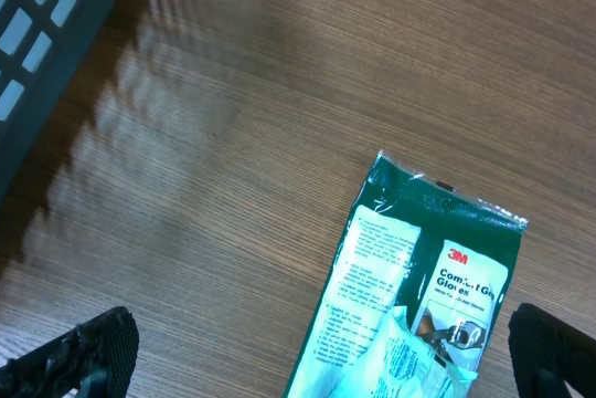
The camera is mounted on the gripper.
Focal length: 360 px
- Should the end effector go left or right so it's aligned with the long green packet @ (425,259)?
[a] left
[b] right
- [b]
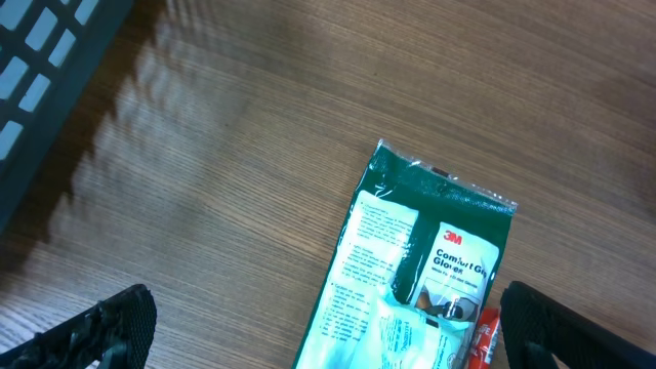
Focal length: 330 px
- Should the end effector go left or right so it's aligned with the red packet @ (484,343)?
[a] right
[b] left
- [a]
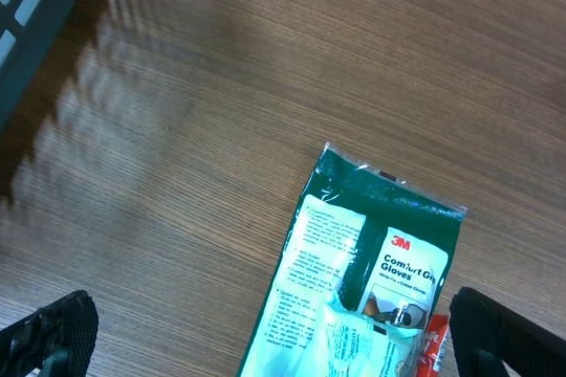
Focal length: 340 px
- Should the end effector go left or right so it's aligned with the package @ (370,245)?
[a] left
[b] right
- [b]
